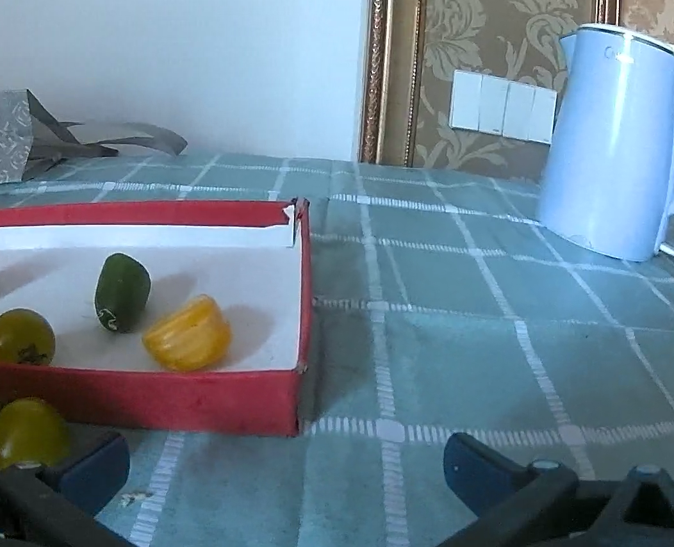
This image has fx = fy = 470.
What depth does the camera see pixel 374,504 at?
around 16.0 cm

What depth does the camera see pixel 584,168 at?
around 43.2 cm

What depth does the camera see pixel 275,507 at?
around 15.5 cm

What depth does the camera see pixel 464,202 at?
around 50.5 cm

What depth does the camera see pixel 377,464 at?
around 17.8 cm

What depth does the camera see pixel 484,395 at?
around 22.4 cm

